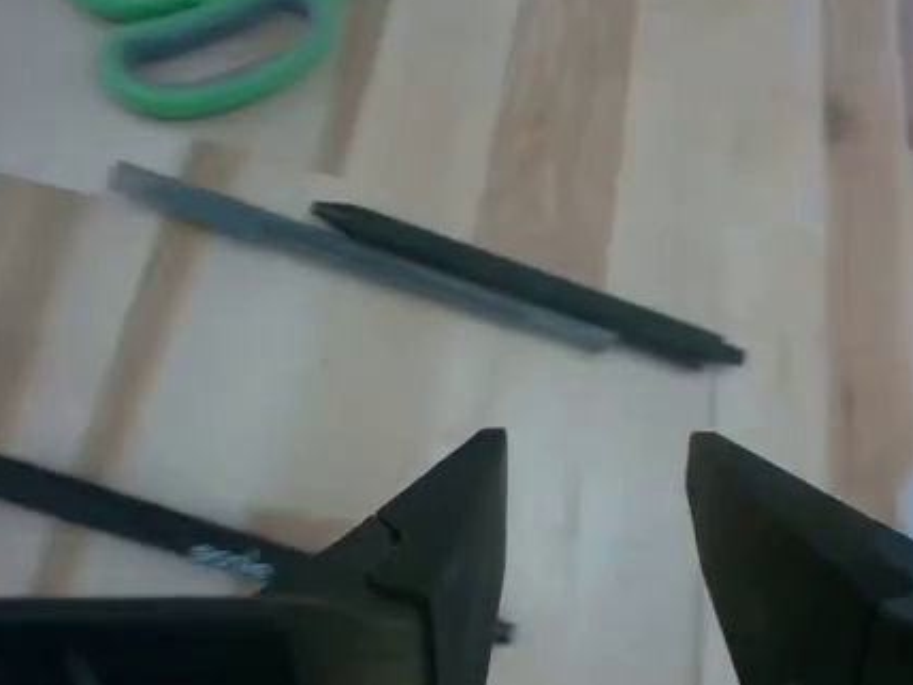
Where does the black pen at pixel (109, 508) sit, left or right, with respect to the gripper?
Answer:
left
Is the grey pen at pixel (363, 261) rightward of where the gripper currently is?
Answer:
no
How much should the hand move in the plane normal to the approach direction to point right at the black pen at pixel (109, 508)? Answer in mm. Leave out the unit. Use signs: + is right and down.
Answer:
-112, 40
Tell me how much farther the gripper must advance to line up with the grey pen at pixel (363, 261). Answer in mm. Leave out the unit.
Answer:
103
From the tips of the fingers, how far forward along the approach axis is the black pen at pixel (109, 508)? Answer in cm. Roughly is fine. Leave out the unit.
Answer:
4
